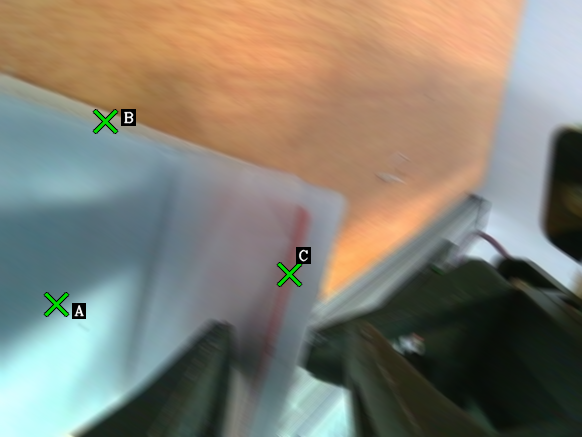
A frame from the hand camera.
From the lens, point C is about 97 millimeters away.
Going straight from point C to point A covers 70 millimeters.
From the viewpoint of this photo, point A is 103 millimeters away.
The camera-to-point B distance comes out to 103 millimeters.
